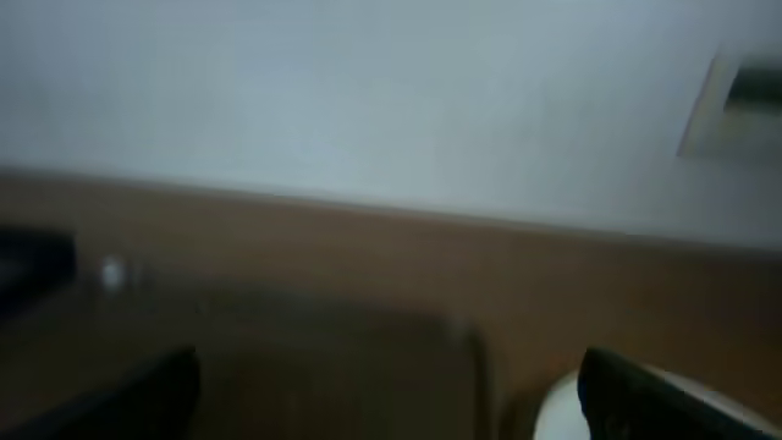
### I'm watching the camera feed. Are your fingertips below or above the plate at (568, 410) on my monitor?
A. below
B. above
B. above

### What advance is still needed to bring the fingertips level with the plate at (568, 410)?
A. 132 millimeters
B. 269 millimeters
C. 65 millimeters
A. 132 millimeters

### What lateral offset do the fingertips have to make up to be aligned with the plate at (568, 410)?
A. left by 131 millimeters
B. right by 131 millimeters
B. right by 131 millimeters

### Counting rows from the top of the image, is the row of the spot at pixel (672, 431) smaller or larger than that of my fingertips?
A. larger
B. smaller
A. larger

